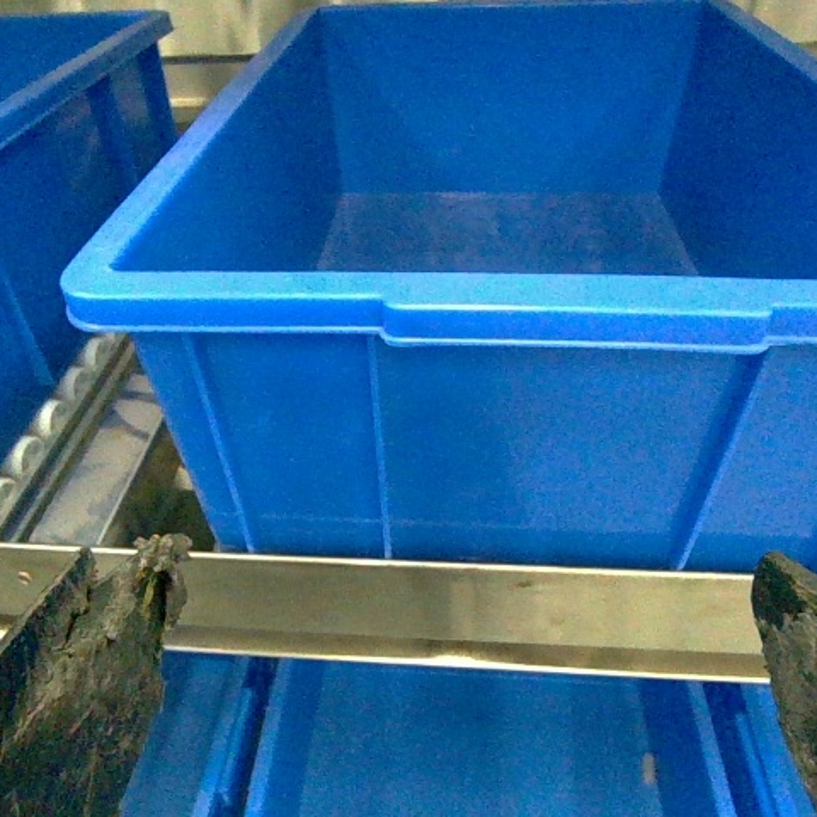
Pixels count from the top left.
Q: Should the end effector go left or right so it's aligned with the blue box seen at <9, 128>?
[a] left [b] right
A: [a] left
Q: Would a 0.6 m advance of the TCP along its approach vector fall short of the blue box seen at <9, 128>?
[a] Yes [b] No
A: [b] No
